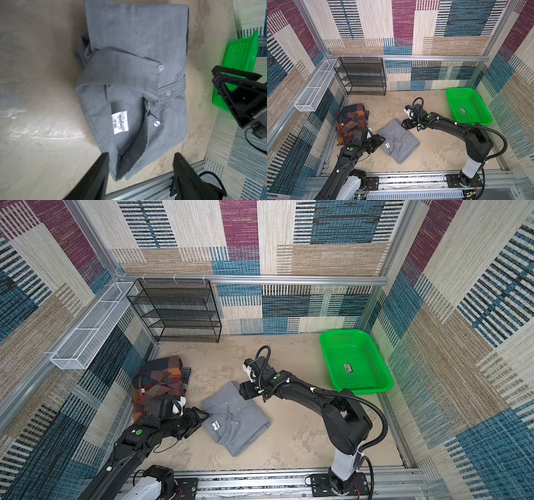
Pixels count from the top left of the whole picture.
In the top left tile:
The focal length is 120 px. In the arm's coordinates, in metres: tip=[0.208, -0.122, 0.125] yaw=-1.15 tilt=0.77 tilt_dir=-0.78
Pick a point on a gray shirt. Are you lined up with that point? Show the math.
Gray shirt: pixel (136, 73)
Spot straight below the gripper: (103, 128)
Gap right in the picture: about 0.048 m
Gap up in the picture: about 0.061 m
Picture right, in the arm's axes = (cos(yaw), sin(yaw)) = (cos(-1.15), sin(-1.15)) = (0.408, -0.913)
Picture up, in the arm's axes = (-sin(yaw), cos(yaw)) = (0.913, 0.408)
Move = gap right * picture right + gap up * picture up = 0.048 * (0.408, -0.913) + 0.061 * (0.913, 0.408) = (0.075, -0.019) m
New position = tip + move = (0.208, -0.122) + (0.075, -0.019) = (0.283, -0.141) m
Length of the move = sqrt(0.075^2 + (-0.019)^2) = 0.077 m
Lined up (within 0.02 m)? 0.077 >= 0.02, so no
